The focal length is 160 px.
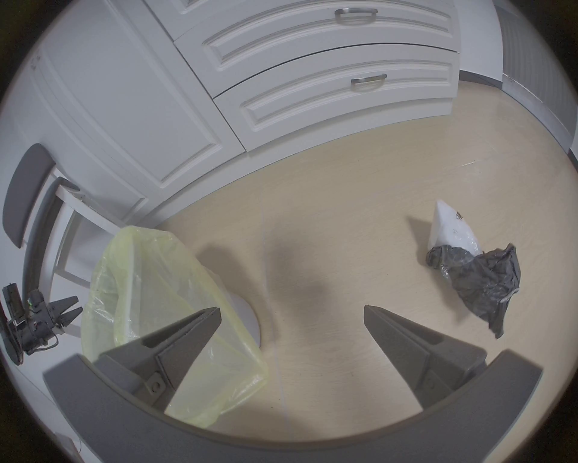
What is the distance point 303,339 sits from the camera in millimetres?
235

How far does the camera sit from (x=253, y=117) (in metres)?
0.355

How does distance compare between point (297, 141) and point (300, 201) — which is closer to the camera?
point (300, 201)

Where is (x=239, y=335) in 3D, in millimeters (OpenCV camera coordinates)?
(-54, 115, 149)

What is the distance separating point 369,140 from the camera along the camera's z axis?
402 millimetres

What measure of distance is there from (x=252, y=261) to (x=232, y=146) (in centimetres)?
34.0

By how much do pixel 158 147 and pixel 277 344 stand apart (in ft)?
1.976

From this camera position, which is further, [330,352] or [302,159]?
[302,159]

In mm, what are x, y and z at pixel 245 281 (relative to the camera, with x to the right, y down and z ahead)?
(-95, 108, 329)

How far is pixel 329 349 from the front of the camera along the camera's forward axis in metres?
0.213

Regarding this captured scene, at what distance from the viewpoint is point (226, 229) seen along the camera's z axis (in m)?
0.431

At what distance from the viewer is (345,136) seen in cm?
44.4

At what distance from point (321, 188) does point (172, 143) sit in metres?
0.453

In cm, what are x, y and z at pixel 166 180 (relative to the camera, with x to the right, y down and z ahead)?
(-43.7, -18.4, 45.3)

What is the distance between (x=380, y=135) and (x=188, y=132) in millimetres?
570

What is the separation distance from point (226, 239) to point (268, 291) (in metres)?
0.195

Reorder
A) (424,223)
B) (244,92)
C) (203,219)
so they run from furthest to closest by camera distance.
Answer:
(203,219) → (244,92) → (424,223)

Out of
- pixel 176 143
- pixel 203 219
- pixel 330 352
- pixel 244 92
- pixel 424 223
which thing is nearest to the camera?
pixel 330 352

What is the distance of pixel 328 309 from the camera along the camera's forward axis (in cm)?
24.6

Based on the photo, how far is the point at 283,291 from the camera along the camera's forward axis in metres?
0.289

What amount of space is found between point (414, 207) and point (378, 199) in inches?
3.03

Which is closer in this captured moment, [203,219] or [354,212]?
[354,212]

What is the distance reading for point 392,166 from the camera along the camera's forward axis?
0.330 meters
